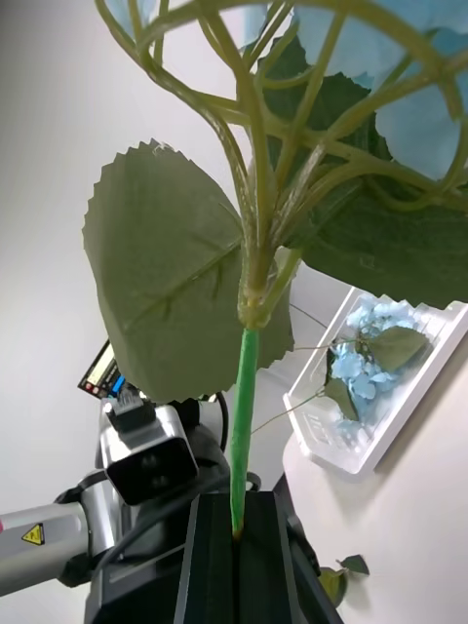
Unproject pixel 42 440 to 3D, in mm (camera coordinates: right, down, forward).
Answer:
(-1140, 776, 2323)

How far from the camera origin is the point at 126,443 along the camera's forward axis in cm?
19.0

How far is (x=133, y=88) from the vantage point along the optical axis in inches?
85.24

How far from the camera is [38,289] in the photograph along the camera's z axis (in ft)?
7.419

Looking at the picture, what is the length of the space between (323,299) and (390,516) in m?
1.867

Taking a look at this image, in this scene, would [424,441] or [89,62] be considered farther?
[89,62]

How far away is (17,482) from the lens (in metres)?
2.357

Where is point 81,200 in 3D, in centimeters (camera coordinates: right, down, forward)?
(-86.4, -66.2, 223.4)

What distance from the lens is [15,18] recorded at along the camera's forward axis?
81.08 inches

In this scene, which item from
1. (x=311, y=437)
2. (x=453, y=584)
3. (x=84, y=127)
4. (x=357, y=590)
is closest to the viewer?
(x=453, y=584)

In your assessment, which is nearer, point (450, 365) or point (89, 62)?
point (450, 365)

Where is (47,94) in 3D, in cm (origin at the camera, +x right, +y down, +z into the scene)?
(-102.7, -124.1, 214.2)

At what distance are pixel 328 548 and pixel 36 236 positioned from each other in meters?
2.222

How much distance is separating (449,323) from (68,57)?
2.428m

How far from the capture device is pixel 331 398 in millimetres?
749

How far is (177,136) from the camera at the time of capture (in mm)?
2212

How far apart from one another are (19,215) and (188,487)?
2.428 meters

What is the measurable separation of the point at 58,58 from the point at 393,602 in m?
2.685

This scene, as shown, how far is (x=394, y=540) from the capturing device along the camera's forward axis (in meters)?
0.533

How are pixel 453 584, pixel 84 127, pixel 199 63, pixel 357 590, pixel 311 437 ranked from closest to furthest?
pixel 453 584 → pixel 357 590 → pixel 311 437 → pixel 199 63 → pixel 84 127

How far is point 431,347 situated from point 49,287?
215.2 centimetres

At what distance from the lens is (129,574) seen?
0.627 feet

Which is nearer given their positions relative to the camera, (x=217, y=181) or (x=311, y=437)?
(x=311, y=437)
